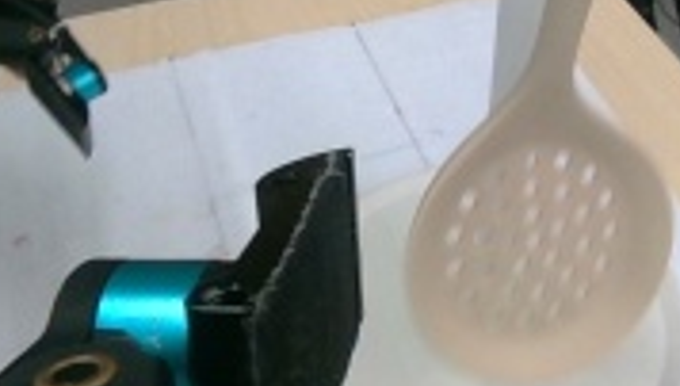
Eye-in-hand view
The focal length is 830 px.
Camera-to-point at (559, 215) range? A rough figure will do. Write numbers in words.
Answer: Twenty-nine centimetres.
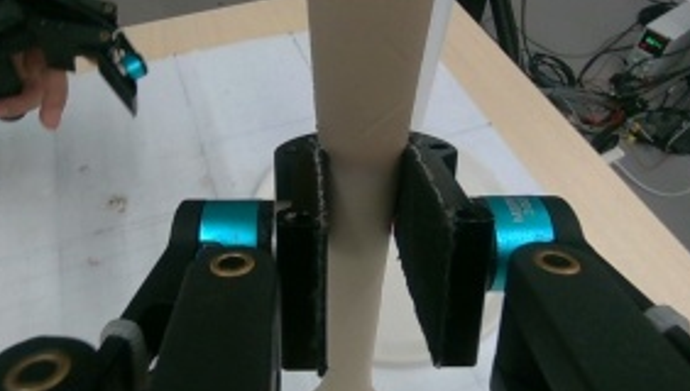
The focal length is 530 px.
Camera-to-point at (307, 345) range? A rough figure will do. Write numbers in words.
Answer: Eight centimetres.
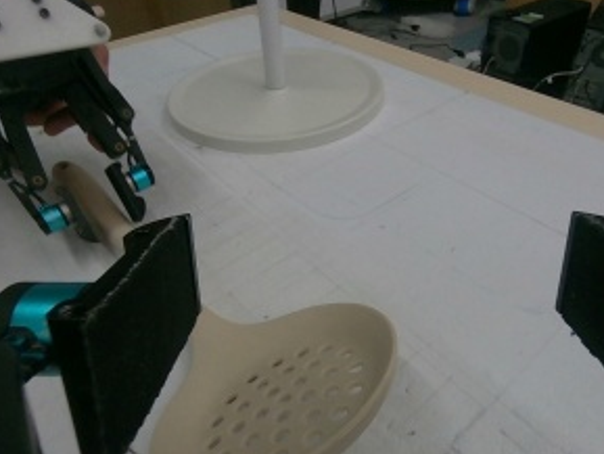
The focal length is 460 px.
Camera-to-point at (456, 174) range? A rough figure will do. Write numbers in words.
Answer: Thirty-three centimetres.
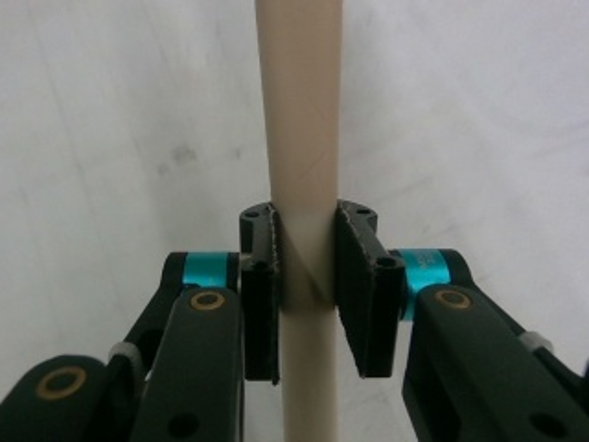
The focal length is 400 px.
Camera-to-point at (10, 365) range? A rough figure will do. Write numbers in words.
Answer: Thirteen centimetres.
